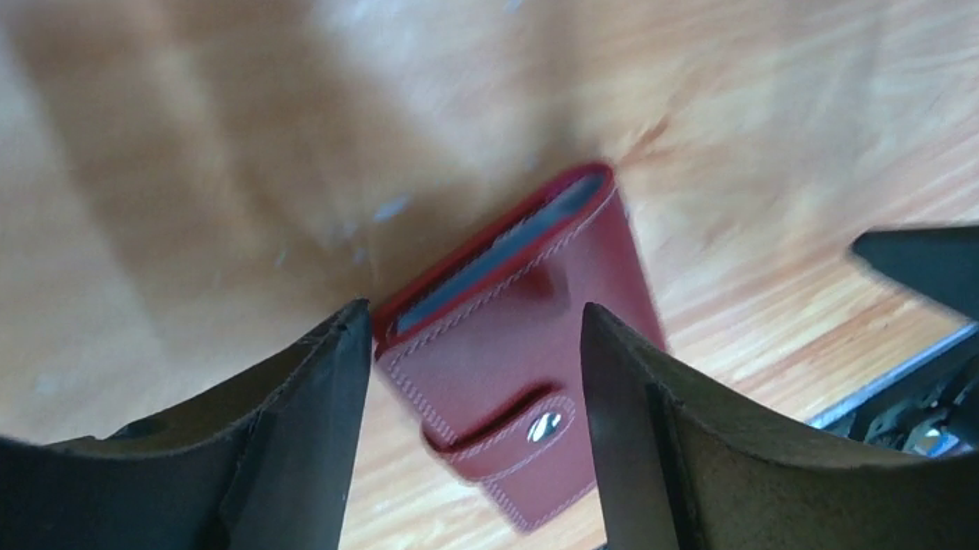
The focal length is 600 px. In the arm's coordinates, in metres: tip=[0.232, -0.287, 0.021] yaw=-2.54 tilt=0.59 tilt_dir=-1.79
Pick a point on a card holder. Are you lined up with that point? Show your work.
Card holder: pixel (479, 326)
Going straight down, the gripper lands at: (474, 313)
Offset right in the image ≈ 0.001 m
Offset up in the image ≈ -0.003 m
Image right, in the arm's axes = (cos(yaw), sin(yaw)) = (cos(-2.54), sin(-2.54)) = (-0.824, -0.566)
Image up, in the arm's axes = (-sin(yaw), cos(yaw)) = (0.566, -0.824)
Move = offset right × image right + offset up × image up = 0.001 × (-0.824, -0.566) + (-0.003) × (0.566, -0.824) = (-0.003, 0.002) m
Target = tip + move = (0.232, -0.287) + (-0.003, 0.002) = (0.229, -0.285) m
Distance to move = √((-0.003)² + 0.002²) = 0.004 m
Lined up (within 0.02 m)? 0.004 < 0.02, so yes
